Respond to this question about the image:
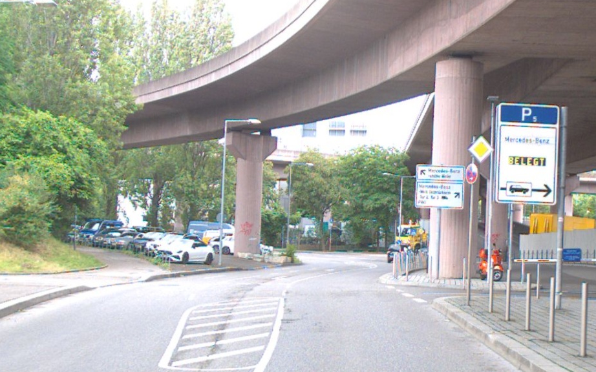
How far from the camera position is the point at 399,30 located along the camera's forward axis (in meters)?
50.3

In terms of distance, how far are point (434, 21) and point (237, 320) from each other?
26554 millimetres

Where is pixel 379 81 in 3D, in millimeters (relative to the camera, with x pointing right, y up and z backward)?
(4154, 5074, -53514)

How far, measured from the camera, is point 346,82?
196ft

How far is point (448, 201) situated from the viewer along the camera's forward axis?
4109cm

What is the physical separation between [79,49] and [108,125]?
3.94 metres

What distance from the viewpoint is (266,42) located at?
60.8 m

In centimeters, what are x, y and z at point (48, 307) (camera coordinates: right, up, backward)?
(-573, -266, -2444)

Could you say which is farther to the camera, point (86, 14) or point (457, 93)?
point (86, 14)

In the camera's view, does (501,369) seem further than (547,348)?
No

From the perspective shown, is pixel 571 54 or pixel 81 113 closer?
pixel 571 54

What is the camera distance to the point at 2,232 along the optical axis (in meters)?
42.6

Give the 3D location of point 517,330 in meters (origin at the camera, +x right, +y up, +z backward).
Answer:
(3.57, -2.24, -16.70)

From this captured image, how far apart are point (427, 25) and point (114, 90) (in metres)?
19.0

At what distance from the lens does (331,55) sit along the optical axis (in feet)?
196

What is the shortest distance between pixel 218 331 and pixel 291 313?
14.2 ft

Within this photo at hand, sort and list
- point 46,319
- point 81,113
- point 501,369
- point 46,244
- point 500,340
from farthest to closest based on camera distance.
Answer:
1. point 81,113
2. point 46,244
3. point 46,319
4. point 500,340
5. point 501,369

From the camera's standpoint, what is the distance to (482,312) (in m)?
20.6

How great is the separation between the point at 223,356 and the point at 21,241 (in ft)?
104

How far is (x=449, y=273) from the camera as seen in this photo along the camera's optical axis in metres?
42.3

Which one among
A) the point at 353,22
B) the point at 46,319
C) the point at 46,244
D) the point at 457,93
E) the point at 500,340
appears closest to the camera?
the point at 500,340

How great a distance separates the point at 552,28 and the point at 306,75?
30.7 metres

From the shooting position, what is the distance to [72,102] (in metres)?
54.2
